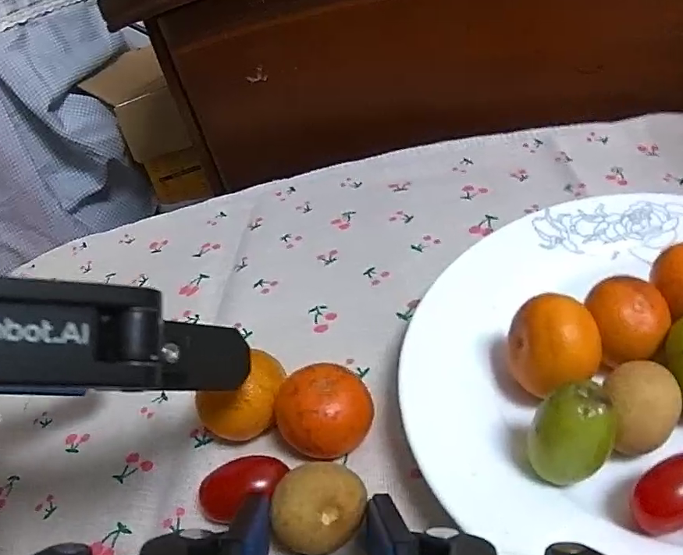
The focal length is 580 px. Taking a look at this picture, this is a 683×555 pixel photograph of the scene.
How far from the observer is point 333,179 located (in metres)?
0.36

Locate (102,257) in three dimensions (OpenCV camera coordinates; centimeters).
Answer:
(-16.1, -1.7, 37.2)

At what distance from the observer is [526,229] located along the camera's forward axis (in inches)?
9.76

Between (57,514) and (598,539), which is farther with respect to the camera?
(57,514)

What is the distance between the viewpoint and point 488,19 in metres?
0.34

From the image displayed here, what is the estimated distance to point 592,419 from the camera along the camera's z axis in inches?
5.39

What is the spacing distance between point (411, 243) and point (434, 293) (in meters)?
0.07

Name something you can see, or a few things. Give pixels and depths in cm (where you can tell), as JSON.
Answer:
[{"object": "brown longan", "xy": [318, 507], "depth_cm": 13.6}, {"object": "white plate", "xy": [440, 355], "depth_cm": 19.9}, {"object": "red cherry tomato", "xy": [240, 486]}]

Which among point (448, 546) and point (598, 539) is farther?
point (598, 539)

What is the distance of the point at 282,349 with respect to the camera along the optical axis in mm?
246

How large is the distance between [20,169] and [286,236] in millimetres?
386

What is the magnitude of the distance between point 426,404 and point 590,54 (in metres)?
0.28

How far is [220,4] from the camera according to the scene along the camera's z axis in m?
0.37

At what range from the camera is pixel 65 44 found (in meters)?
0.58

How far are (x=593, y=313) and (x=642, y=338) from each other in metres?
0.02

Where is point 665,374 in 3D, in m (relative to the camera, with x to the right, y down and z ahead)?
(0.094, 0.025, 0.148)

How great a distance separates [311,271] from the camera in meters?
0.29

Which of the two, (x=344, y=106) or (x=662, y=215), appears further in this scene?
(x=344, y=106)
